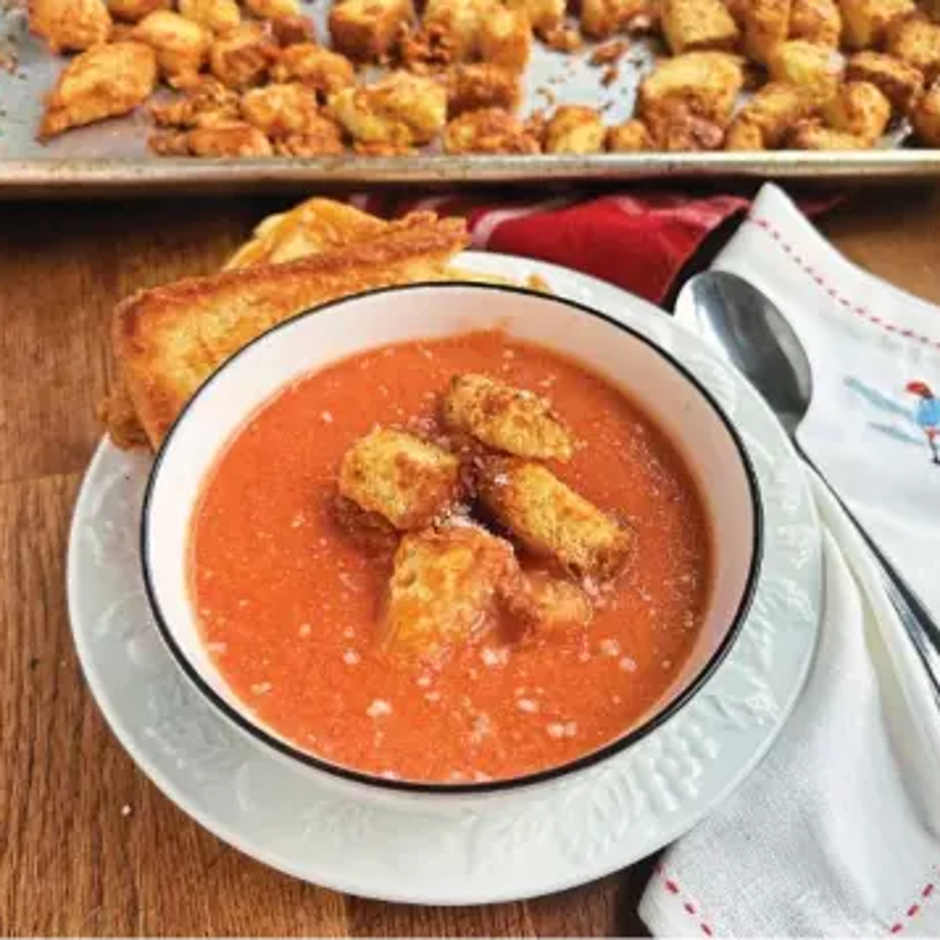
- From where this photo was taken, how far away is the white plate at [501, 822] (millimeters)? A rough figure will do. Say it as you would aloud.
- Four hundred forty-seven millimetres.
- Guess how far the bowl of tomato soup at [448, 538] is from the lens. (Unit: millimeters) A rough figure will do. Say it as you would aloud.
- Four hundred fifty-five millimetres.
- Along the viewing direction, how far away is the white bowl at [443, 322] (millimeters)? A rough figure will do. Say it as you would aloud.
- Five hundred eight millimetres.
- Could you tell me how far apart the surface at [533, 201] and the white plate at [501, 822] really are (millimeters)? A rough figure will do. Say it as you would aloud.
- Two hundred sixty-six millimetres.
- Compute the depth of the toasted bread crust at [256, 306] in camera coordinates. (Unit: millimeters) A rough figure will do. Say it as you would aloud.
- Five hundred eighteen millimetres.
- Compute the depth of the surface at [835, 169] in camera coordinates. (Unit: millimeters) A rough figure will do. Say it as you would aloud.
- Six hundred thirty-nine millimetres.
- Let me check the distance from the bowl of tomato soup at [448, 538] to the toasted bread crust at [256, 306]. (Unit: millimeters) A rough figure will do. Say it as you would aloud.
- One hundred five millimetres.
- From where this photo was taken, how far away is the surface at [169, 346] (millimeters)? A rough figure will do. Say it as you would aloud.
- Five hundred five millimetres.
